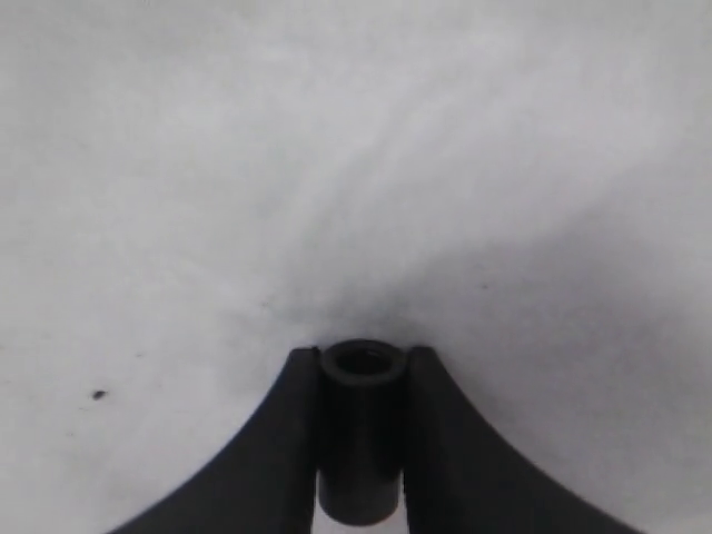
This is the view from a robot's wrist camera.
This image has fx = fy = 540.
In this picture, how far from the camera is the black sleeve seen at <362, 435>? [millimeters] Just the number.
101
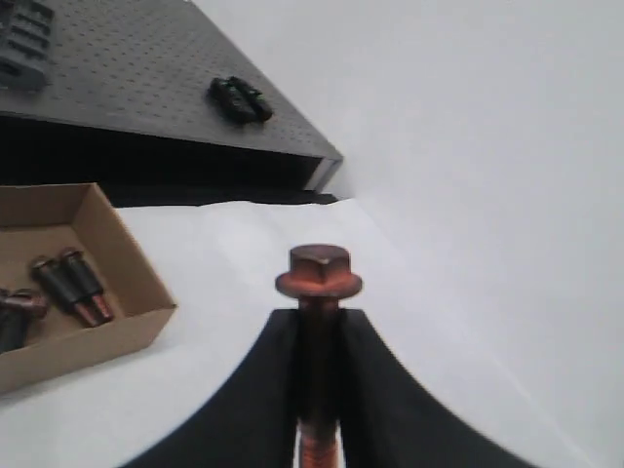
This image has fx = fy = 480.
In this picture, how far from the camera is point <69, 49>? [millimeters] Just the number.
592
